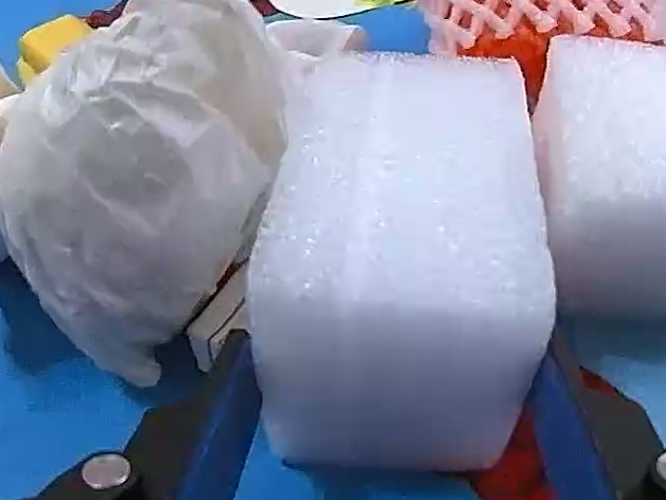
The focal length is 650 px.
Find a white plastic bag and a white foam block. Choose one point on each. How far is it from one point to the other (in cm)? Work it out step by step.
White plastic bag: at (135, 164), depth ≈ 11.8 cm
White foam block: at (400, 293), depth ≈ 10.5 cm
Difference in the image plane ≈ 5.5 cm
Depth difference = 11.8 − 10.5 = 1.3 cm
Straight-line distance = √(difference in the image plane² + depth difference²) = √(5.5² + 1.3²) = 5.7 cm
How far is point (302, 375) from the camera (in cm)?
11.2
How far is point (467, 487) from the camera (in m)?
0.140
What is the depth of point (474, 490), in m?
0.140
